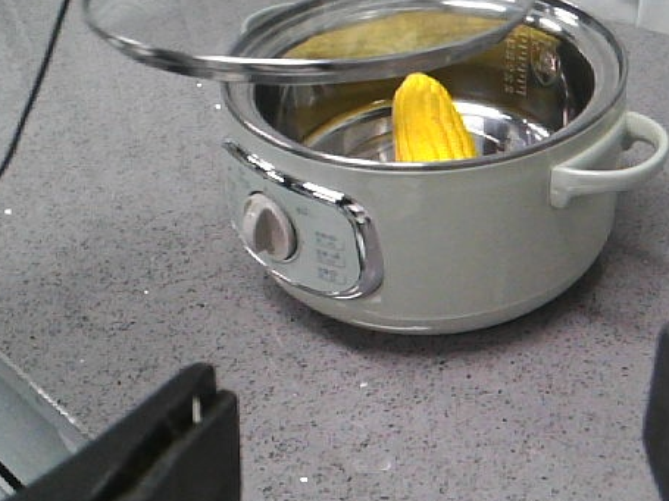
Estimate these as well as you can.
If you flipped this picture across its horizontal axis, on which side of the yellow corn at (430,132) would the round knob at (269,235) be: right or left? left
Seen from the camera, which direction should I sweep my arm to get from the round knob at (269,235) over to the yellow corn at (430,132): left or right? right
